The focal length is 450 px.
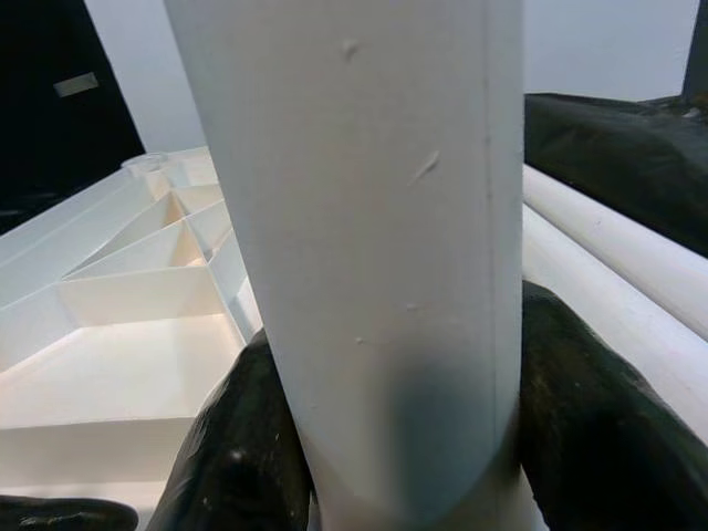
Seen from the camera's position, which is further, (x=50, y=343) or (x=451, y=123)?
(x=50, y=343)

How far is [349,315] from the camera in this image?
55 millimetres

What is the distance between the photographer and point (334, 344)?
0.057 meters

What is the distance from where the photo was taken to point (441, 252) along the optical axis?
0.174ft

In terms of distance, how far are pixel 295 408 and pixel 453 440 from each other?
2.2cm

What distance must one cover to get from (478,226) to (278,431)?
1.51 inches

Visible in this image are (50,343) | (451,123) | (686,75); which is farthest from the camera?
(686,75)

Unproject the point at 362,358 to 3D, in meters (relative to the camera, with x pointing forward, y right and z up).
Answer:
(0.057, 0.001, -0.012)

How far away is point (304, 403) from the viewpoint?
0.204ft

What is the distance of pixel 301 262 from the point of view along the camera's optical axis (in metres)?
0.055

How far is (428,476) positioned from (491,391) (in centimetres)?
1.5

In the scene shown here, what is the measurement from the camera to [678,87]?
501 mm

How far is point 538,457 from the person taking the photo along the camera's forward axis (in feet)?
0.203

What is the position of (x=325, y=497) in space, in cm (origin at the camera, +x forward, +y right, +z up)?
(6.9, -0.4, -3.7)

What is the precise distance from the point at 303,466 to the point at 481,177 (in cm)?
4.9

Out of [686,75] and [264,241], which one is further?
[686,75]

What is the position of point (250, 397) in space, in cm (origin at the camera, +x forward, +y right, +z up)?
(6.3, -1.4, -1.9)

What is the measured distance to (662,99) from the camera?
505 millimetres

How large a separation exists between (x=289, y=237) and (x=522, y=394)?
0.131 ft

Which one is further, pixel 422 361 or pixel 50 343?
pixel 50 343

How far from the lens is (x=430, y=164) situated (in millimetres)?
51

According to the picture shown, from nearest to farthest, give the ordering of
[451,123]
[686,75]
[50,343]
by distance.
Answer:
1. [451,123]
2. [50,343]
3. [686,75]
